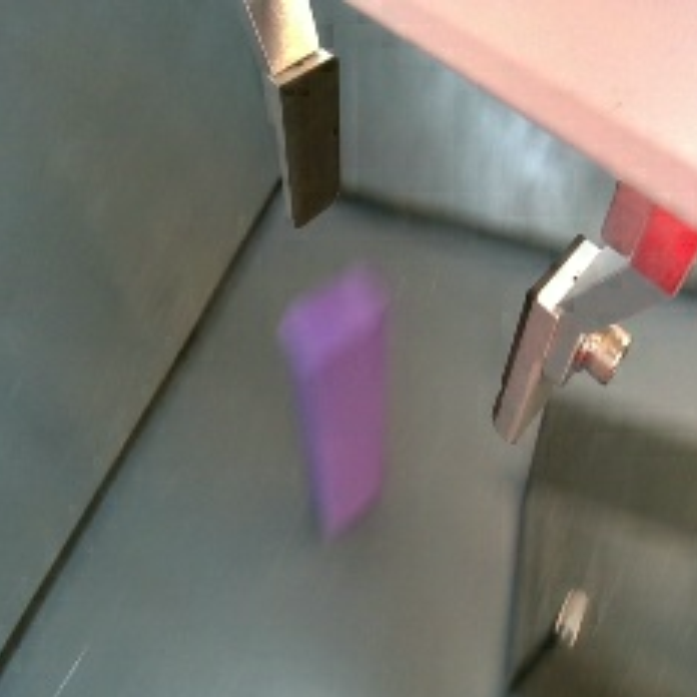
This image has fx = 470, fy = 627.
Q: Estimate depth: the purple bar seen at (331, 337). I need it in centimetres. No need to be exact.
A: 16
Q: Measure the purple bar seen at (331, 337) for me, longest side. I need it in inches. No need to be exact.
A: 4
